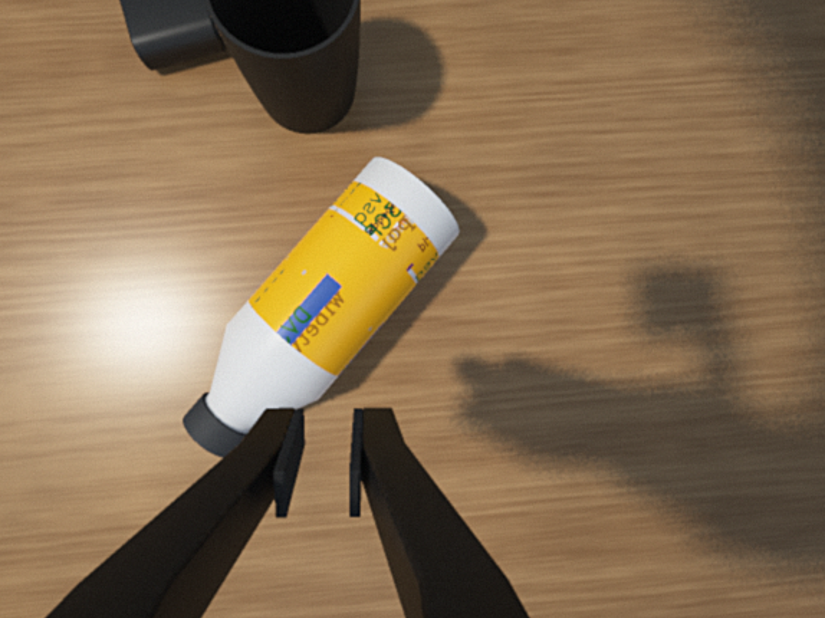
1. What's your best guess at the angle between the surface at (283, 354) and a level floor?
7 degrees.
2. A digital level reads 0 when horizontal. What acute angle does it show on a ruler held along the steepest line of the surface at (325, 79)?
89 degrees.
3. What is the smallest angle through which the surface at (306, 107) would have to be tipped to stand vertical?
3 degrees.
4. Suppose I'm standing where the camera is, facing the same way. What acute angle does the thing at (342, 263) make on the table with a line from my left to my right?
50 degrees.
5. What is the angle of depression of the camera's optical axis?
84 degrees.
